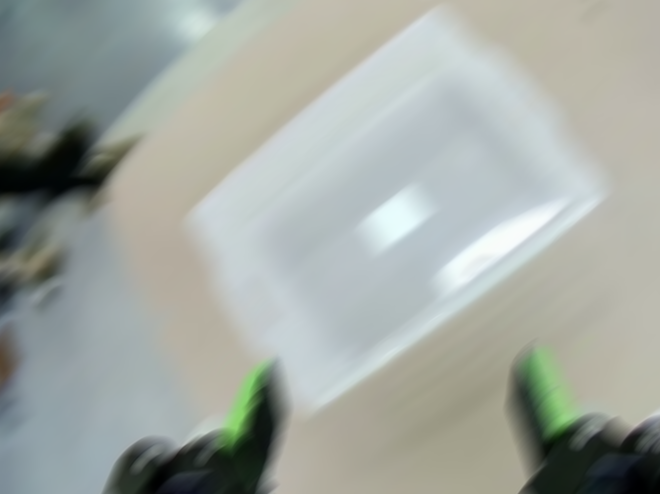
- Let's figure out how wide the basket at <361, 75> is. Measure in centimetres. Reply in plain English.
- 21.4 cm
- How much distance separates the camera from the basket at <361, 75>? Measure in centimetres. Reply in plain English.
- The basket at <361, 75> sits about 35.1 cm away.
